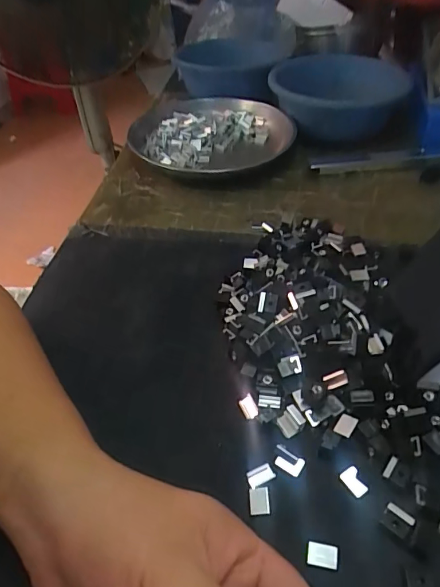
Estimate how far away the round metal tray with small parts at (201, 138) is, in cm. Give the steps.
Opposite edges: (126, 138), (295, 138)
Physical size ≈ 23.8 cm
Size in the image = 295 - 126 = 169 px
Focal length ≈ 450 px
Depth = focal length * physical size / size in the image = 450 * 23.8 / 169 = 63.4 cm
